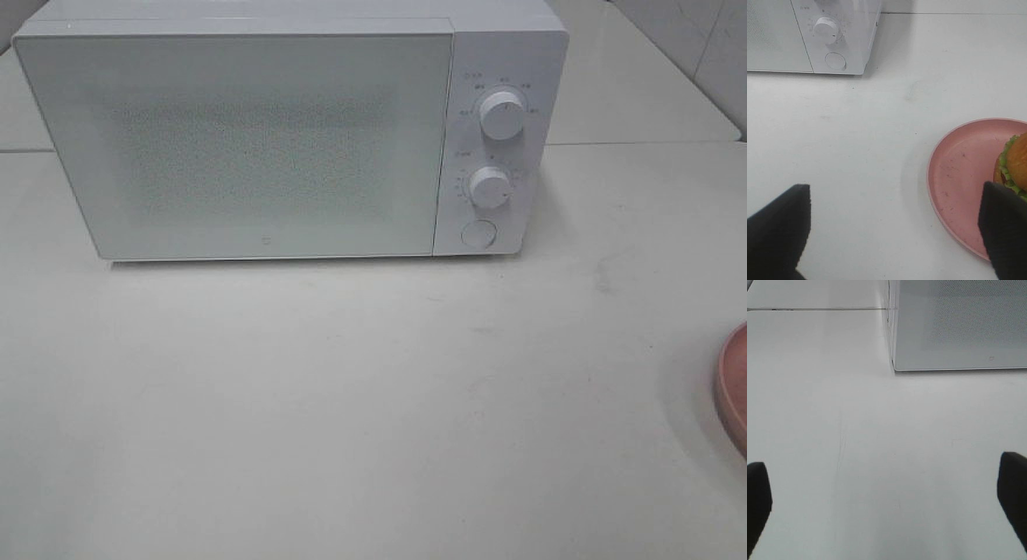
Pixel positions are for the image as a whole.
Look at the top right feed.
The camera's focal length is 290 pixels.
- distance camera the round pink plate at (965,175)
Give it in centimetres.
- 39.8 centimetres
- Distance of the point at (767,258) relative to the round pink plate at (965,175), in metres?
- 0.343 metres
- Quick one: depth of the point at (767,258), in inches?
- 3.3 inches
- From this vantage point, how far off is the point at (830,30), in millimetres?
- 435 millimetres
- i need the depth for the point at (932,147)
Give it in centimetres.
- 42.9 centimetres
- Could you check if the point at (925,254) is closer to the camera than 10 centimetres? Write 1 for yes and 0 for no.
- 0
